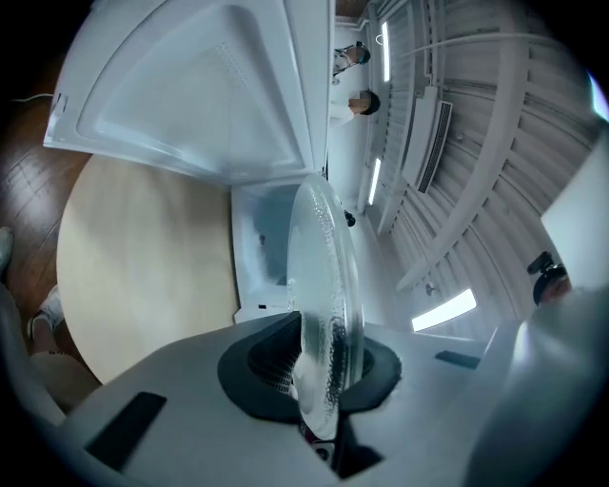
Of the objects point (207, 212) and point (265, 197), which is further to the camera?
point (265, 197)

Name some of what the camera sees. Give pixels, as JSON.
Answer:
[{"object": "plate", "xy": [328, 275]}]

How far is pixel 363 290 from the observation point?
9.603ft

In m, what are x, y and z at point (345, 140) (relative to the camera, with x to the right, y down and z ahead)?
(1.109, -2.813, 3.395)

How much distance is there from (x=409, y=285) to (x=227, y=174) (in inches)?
135.95

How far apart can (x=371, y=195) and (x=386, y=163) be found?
1006 millimetres

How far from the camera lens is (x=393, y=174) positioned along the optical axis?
9.775ft

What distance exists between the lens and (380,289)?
2876mm

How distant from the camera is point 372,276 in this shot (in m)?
3.097

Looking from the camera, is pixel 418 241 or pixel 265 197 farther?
pixel 418 241

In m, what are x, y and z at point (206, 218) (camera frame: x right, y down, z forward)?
(-0.213, -0.052, 0.274)

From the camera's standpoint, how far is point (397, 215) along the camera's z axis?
3227mm

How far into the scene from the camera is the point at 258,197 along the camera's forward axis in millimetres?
431

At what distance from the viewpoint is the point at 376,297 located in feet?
9.151

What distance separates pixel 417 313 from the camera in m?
2.334

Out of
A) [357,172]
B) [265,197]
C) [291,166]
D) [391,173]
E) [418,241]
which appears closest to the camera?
[291,166]

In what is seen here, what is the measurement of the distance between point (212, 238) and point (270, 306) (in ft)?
0.711

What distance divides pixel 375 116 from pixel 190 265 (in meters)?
4.351
